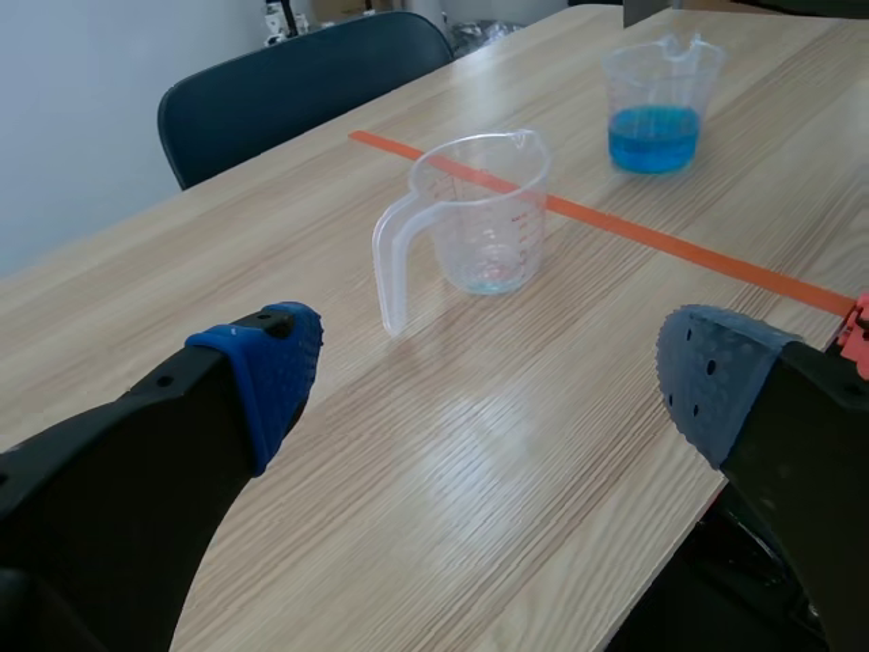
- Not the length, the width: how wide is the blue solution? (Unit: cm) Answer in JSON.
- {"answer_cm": 7.3}
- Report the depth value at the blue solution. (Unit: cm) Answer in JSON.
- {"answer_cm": 45.1}
